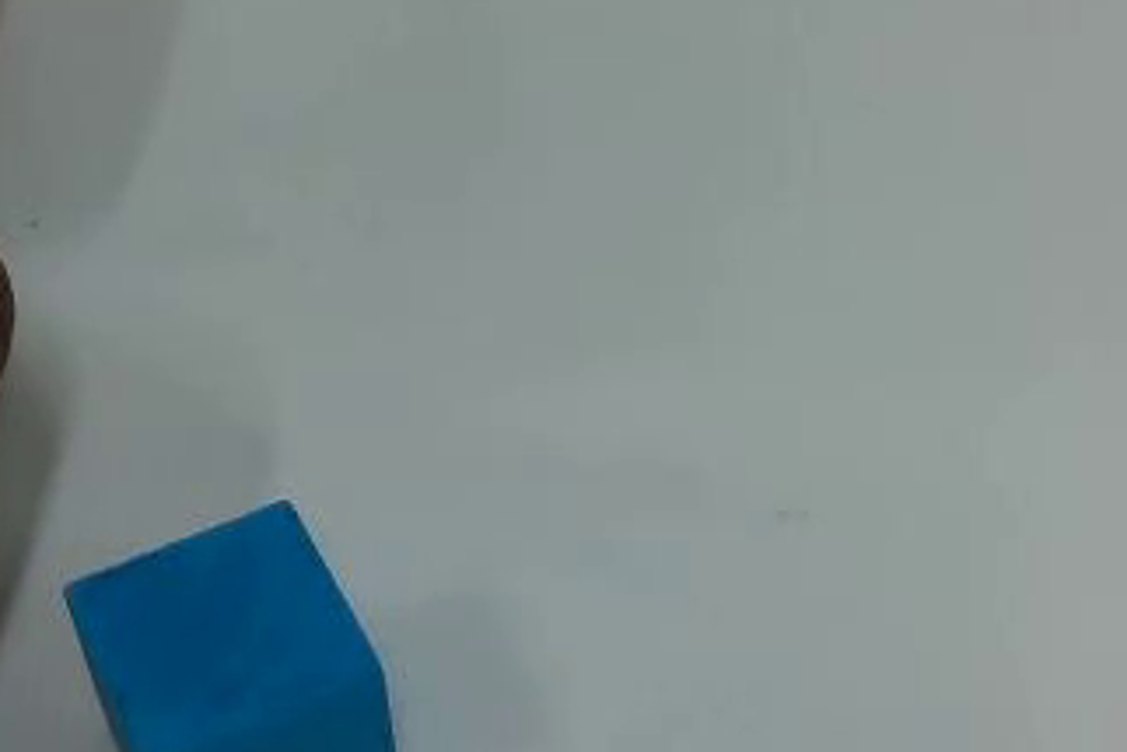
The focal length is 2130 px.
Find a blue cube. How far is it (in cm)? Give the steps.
Position in the image: (236, 694)
Endpoints: (116, 745), (368, 640)
Apparent size = √((368 - 116)² + (745 - 640)²) = 273 px
Real size ≈ 5.1 cm
Distance from the camera = focal length × real size / apparent size = 2130 × 5.1 / 273 = 39.8 cm
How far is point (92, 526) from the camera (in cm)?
49.7
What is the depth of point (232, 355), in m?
0.532
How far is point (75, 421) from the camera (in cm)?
51.8
